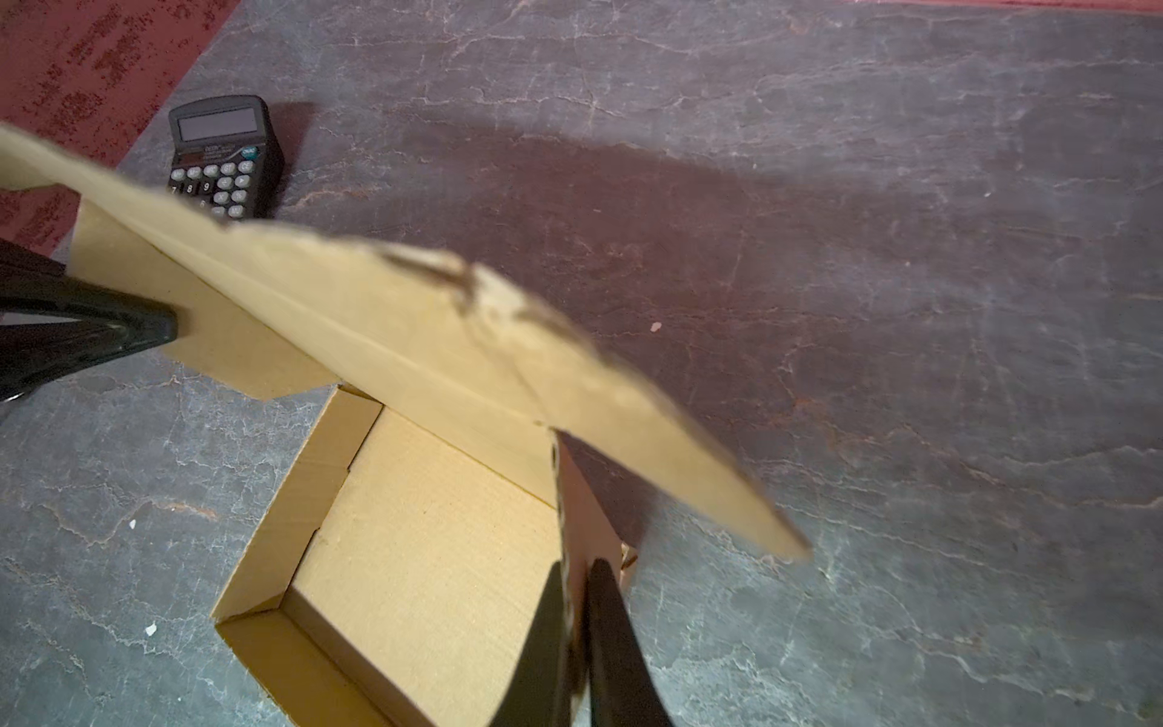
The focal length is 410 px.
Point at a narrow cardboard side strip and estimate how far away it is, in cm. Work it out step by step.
Location: (317, 475)
Endpoints: (273, 498), (320, 523)
Size in pixels = sqrt((320 - 273)^2 + (523 - 498)^2) = 53 px
Actual size ≈ 3.4 cm
Distance = focal length * actual size / size in pixels = 410 * 3.4 / 53 = 26.3 cm
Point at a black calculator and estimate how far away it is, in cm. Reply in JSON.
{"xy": [228, 155], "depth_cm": 38.9}
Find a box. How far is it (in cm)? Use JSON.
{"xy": [434, 501], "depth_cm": 25.9}
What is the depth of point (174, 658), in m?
0.274
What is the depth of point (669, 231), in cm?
28.6
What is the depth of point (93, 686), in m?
0.282
